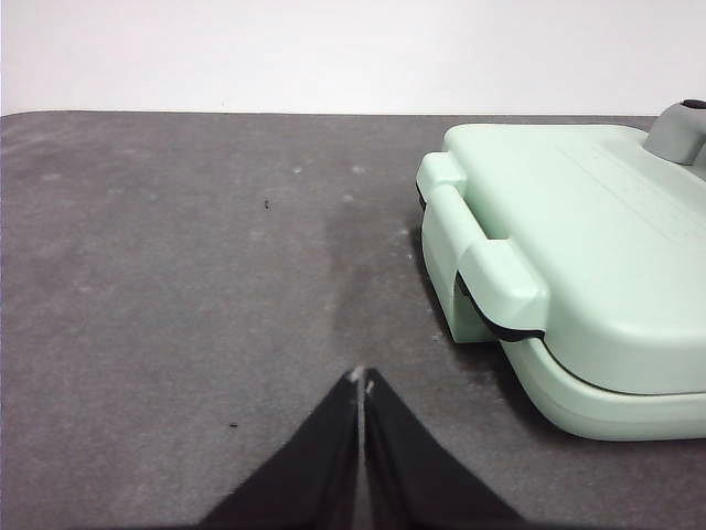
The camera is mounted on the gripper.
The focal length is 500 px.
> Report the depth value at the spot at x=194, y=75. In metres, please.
0.652
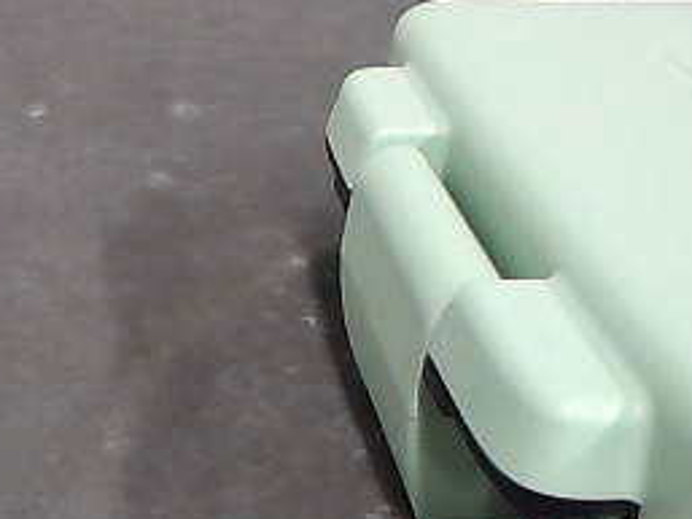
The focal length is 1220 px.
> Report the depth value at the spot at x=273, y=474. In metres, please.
0.322
